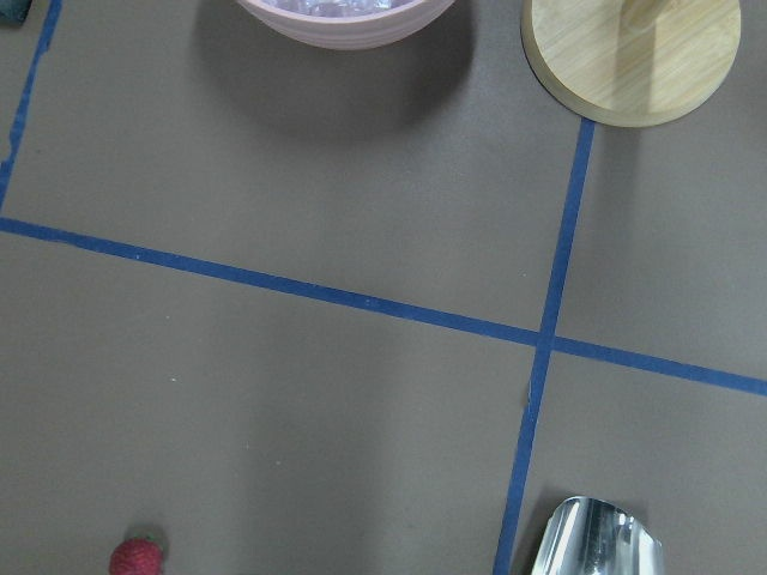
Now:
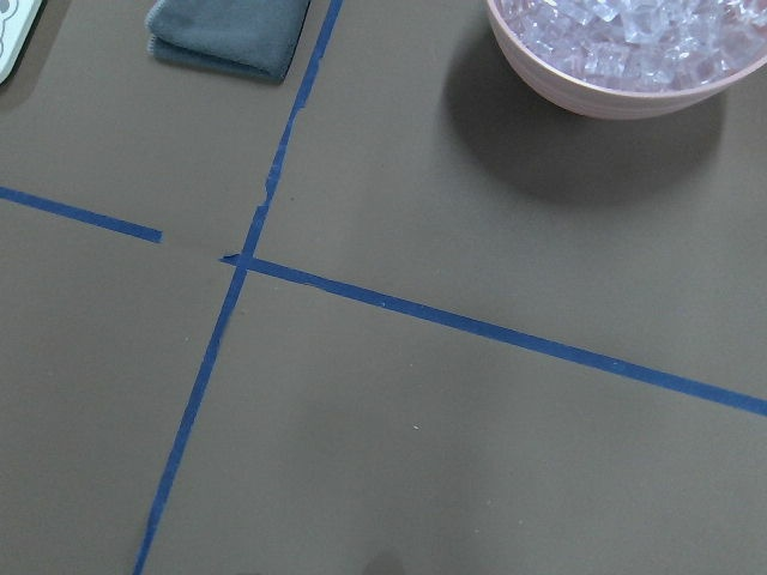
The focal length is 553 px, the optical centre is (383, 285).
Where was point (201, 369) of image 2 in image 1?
out of view
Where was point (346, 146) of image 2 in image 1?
[94, 92]
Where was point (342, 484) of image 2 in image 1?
[101, 441]
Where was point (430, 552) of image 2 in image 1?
[192, 499]
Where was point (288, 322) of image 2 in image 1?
[39, 282]
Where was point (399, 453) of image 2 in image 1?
[158, 406]
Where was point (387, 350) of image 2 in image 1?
[143, 303]
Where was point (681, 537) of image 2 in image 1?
[429, 462]
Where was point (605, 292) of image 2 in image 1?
[359, 231]
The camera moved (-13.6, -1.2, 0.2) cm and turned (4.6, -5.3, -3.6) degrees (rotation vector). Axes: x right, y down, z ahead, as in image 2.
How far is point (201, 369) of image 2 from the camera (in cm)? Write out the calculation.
Match in image 1: out of view, so can't triangulate
Depth by eye ≈ 41.0 cm
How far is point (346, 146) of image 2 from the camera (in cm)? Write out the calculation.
Match in image 1: (94, 92)
Lens distortion: small
With the camera's turn undone = (94, 92) rotated by (-4.6, 5.3, 3.6) degrees = (173, 132)
Parallax in x = 173 − 346 = -173 px
Pixels from centre = 173 − 383 = -210 px
Depth = (focal length × move right − pixels from centre × move ahead) ÷ parallax = (553 × (-13.6) − (-210) × 0.2) ÷ (-173) = (-7520.8 − (-42)) ÷ (-173) = -7478.8 ÷ (-173) = 43.2 cm
